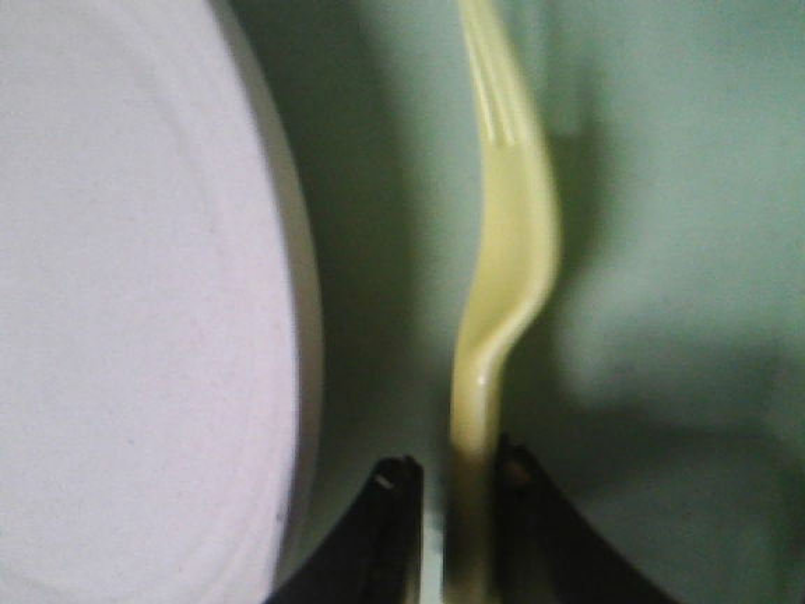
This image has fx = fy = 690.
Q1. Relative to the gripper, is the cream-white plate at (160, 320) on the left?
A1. Yes

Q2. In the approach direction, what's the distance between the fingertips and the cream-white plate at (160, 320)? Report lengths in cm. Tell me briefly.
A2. About 4.4 centimetres, forward only.

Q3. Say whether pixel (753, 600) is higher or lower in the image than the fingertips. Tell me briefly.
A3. In the image, pixel (753, 600) appears lower than the fingertips.

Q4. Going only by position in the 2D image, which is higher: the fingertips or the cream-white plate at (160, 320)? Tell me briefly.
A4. The cream-white plate at (160, 320) is higher in the 2D image.

